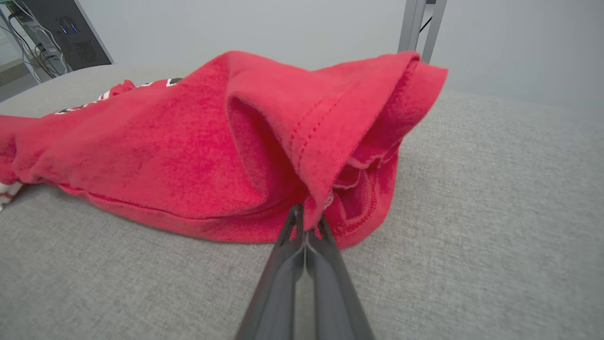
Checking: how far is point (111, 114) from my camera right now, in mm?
The depth is 134 millimetres.
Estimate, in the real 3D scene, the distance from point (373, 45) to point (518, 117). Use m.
0.367 metres
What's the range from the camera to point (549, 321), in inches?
3.5 inches, roughly.
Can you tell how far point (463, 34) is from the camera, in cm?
About 41.2 centimetres.
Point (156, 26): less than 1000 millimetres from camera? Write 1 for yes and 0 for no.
1
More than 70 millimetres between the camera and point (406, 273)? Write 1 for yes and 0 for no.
1
